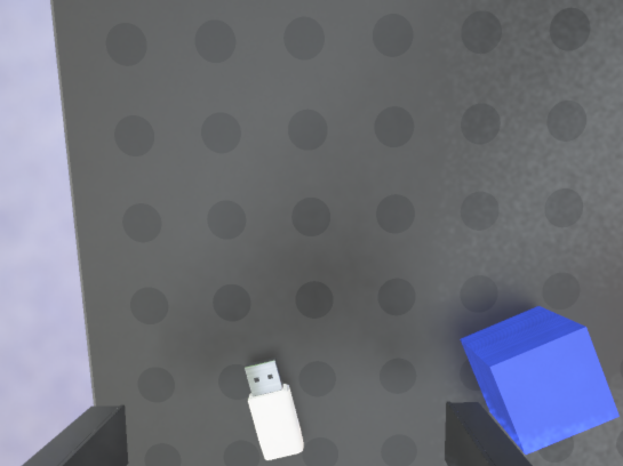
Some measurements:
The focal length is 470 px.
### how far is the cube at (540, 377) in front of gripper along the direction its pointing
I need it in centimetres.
0.7 centimetres.

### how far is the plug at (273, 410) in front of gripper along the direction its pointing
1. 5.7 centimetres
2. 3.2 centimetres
2. 3.2 centimetres

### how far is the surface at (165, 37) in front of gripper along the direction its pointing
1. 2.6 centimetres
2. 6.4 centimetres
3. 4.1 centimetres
3. 4.1 centimetres

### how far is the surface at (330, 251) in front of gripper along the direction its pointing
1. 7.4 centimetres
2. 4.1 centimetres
2. 4.1 centimetres

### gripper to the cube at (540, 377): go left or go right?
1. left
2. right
2. right

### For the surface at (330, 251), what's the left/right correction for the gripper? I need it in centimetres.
Right: 1.5 centimetres.

